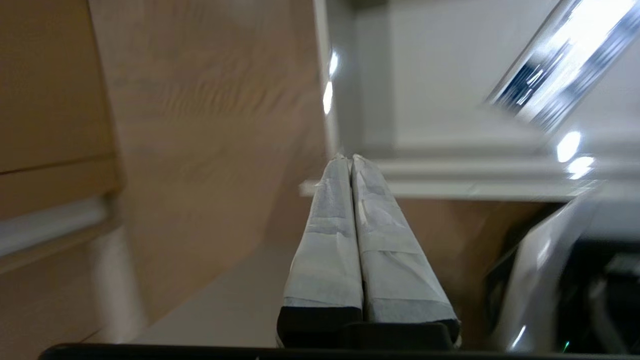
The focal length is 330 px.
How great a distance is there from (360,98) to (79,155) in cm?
123.0

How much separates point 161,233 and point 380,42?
124.5cm

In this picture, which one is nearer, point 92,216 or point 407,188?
point 407,188

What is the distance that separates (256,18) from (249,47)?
91mm

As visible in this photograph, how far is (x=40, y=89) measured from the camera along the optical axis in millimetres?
1165

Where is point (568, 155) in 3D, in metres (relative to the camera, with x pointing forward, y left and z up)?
(0.510, -0.387, 0.038)

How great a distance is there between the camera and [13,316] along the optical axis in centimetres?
115.1

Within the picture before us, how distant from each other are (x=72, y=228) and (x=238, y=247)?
72.8 cm

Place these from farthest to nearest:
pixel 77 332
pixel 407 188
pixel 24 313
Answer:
1. pixel 77 332
2. pixel 24 313
3. pixel 407 188

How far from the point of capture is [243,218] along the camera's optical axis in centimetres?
123.4

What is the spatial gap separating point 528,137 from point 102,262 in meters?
1.818

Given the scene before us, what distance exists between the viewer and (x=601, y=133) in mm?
489

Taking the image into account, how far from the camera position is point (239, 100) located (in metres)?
1.143

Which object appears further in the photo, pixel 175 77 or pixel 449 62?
pixel 175 77

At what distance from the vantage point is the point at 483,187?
0.385m

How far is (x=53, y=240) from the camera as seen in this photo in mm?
1304

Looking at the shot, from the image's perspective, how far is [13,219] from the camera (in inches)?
44.87

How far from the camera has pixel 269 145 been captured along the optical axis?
1132 millimetres

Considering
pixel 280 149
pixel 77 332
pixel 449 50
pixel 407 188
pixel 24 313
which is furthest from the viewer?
pixel 77 332

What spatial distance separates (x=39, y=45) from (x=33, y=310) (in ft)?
3.347

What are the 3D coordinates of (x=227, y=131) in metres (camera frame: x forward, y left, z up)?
(1.188, 0.337, 0.175)

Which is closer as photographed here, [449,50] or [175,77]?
[449,50]

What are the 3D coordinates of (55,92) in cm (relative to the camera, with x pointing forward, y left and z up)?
(120.3, 97.6, 32.2)
